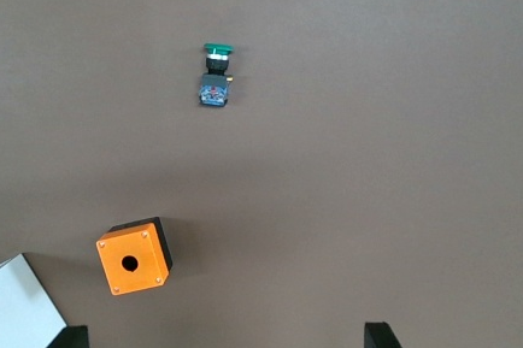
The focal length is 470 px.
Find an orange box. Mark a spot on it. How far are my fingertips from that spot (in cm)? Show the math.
Where the fingertips would meet: at (227, 331), depth ≈ 16.4 cm
Orange box: at (136, 259), depth ≈ 60.3 cm
Ahead = object depth - fingertip depth = 60.3 - 16.4 = 43.9 cm
Right of the fingertips ≈ -14.6 cm
Down from the fingertips ≈ 6.7 cm
Total distance = √(ahead² + right² + down²) = √(43.9² + (-14.6)² + 6.7²) = 46.7 cm
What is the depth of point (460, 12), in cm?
60.1
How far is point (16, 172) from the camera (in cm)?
65.4
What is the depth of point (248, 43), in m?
0.615
